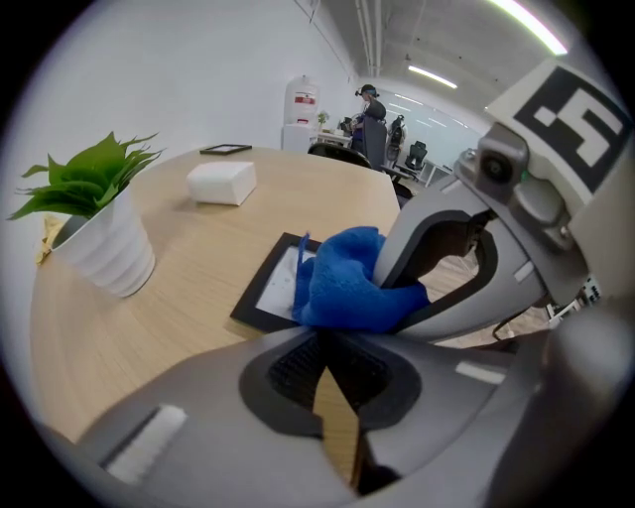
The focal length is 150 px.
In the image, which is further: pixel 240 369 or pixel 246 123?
pixel 246 123

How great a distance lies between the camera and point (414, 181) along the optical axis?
11.140 ft

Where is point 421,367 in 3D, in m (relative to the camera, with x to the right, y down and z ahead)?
(0.041, 0.045, 0.044)

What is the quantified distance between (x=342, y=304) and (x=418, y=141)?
4.482 m

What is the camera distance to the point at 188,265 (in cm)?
14.1

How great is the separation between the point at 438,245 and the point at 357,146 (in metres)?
2.133

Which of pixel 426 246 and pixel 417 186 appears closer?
pixel 426 246

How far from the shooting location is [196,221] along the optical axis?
193mm

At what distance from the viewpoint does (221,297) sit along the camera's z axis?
126 mm

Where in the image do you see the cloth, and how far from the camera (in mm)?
[352,283], 77 mm

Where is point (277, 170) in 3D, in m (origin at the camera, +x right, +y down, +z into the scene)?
(-0.117, -0.235, 0.381)

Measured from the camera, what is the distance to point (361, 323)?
7.3 cm

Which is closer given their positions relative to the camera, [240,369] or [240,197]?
[240,369]

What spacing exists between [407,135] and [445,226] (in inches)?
174.42

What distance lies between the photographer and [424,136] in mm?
2606

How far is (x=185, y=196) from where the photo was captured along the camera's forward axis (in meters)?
0.239

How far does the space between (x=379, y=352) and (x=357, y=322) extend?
19 millimetres

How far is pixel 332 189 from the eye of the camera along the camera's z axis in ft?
1.084
